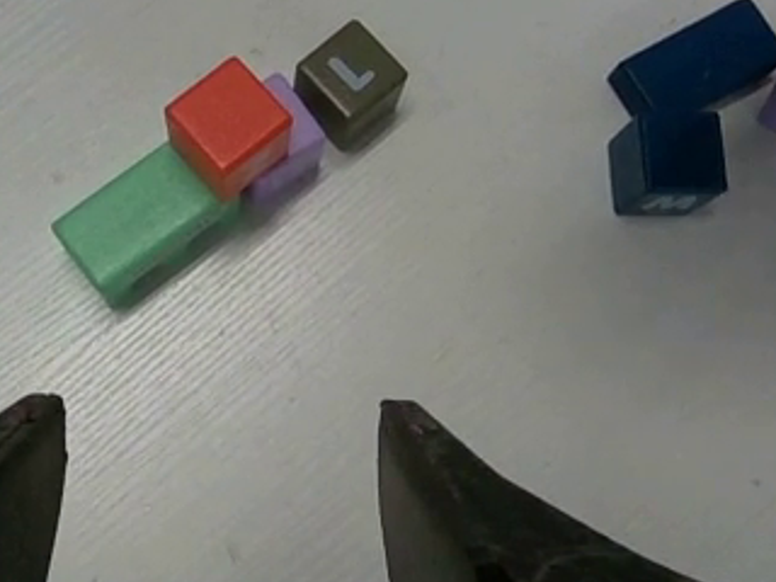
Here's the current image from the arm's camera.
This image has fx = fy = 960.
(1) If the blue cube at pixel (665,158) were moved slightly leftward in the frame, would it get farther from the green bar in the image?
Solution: No
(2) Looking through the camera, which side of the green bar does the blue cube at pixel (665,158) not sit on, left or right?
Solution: Left
